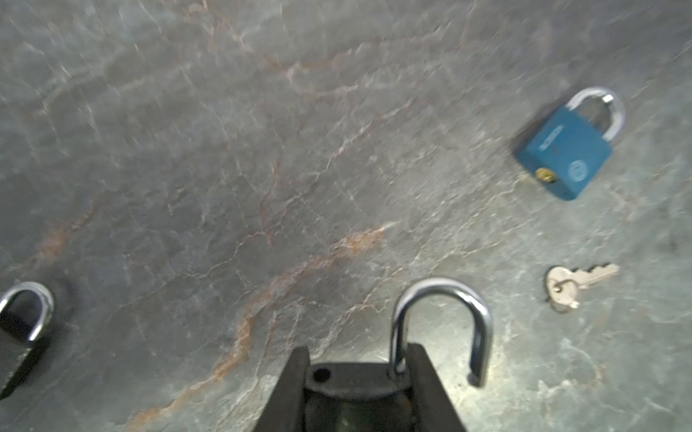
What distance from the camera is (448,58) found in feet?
0.530

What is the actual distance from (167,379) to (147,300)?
4.0 cm

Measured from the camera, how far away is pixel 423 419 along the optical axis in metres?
0.067

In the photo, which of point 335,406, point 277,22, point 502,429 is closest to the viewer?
point 335,406

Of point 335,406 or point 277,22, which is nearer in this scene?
point 335,406

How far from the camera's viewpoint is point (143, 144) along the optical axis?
0.156 m

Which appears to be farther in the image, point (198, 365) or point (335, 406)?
point (198, 365)

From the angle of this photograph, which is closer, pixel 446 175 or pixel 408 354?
pixel 408 354

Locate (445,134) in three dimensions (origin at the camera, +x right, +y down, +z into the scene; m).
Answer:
(0.059, -0.045, 0.157)

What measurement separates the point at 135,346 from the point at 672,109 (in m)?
0.335

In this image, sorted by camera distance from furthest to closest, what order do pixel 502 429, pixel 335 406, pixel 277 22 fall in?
pixel 277 22 > pixel 502 429 > pixel 335 406

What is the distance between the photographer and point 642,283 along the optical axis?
5.87 inches

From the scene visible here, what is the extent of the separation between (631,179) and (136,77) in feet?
0.975

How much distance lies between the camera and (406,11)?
0.165 meters

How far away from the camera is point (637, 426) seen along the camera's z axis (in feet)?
0.466

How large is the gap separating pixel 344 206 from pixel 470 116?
0.090 metres

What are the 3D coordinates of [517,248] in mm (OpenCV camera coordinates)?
(97, 17, 151)

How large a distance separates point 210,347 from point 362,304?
0.083m

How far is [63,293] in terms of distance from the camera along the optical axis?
14.9cm

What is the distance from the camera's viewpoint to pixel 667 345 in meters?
0.146

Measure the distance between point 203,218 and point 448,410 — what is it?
0.465 feet

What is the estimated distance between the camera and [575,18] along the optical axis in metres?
0.165

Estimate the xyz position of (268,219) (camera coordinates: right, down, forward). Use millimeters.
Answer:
(-43, 2, 152)
